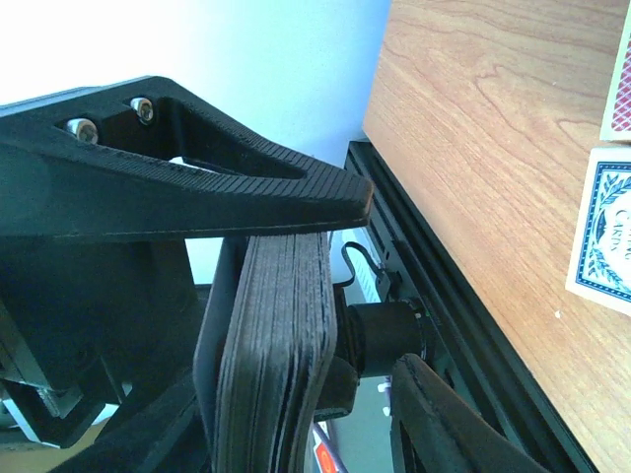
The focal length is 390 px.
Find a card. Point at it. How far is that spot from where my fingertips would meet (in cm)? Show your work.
Where the fingertips would meet: at (320, 372), depth ≈ 9.5 cm
Card: at (598, 275), depth ≈ 16.0 cm
Ahead = object depth − fingertip depth = 16.0 − 9.5 = 6.5 cm
Right of the fingertips ≈ 11.7 cm
Down from the fingertips ≈ -1.7 cm
Distance = √(ahead² + right² + down²) = √(6.5² + 11.7² + (-1.7)²) = 13.5 cm
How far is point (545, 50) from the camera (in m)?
0.211
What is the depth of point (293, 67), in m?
0.473
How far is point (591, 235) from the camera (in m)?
0.164
